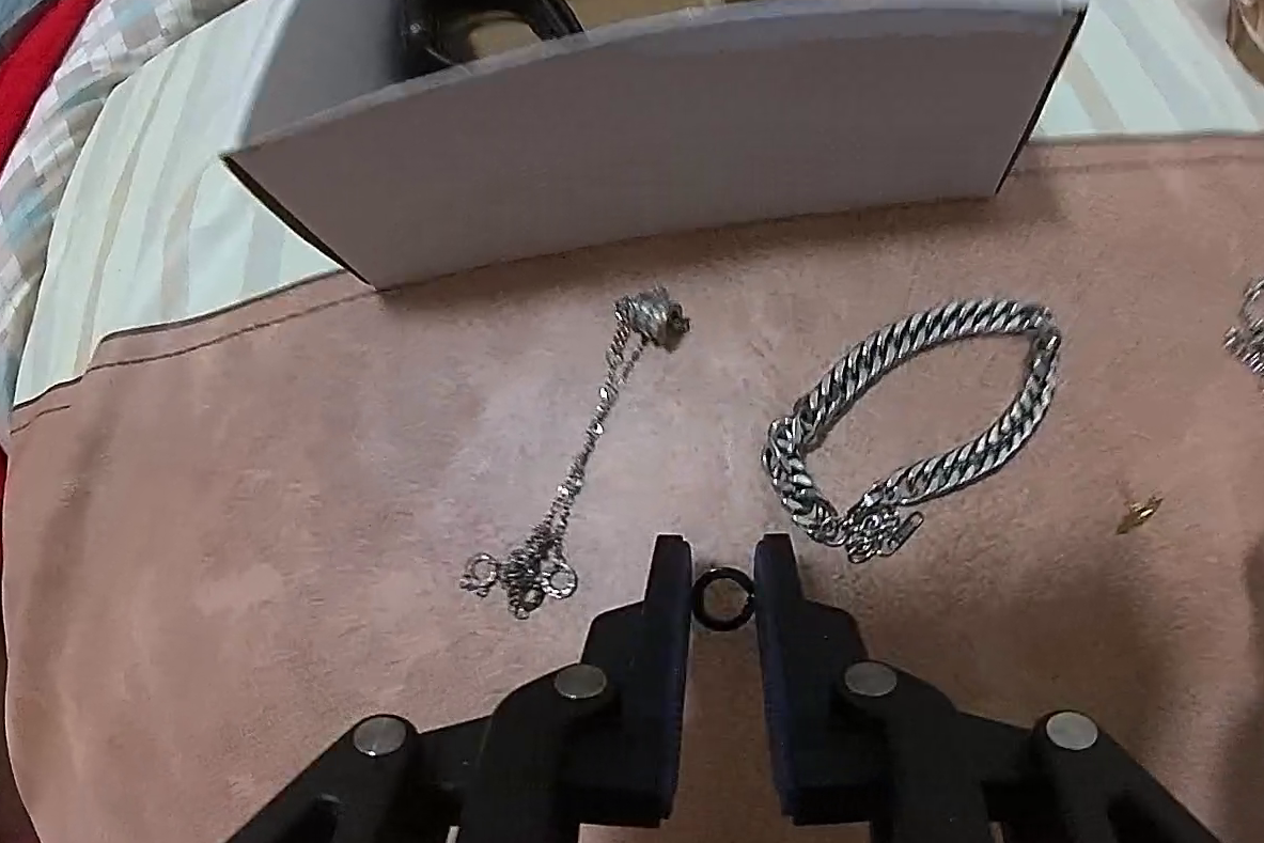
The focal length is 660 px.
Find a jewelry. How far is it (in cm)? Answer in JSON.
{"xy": [875, 527], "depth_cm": 13.8}
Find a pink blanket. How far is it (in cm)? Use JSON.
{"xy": [246, 517], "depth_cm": 14.8}
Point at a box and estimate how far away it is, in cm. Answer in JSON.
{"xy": [686, 112], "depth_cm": 12.1}
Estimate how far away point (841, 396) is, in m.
0.147
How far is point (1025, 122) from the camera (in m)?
0.131
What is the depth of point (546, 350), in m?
0.157
